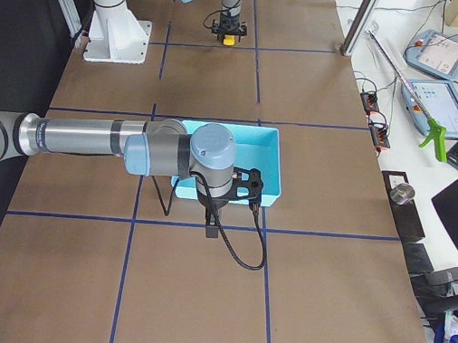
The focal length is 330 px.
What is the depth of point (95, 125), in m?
0.72
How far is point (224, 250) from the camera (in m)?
0.98
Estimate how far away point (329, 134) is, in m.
1.21
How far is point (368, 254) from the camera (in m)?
0.97
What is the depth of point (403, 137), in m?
1.33
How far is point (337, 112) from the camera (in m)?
1.27
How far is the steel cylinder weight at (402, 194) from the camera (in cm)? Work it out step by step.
Edge pixels: (389, 194), (415, 194)
Physical size ≈ 9.0 cm
Apparent size = 415 - 389 = 26 px
Distance = focal length · physical size / apparent size = 330 · 9.0 / 26 = 114.2 cm
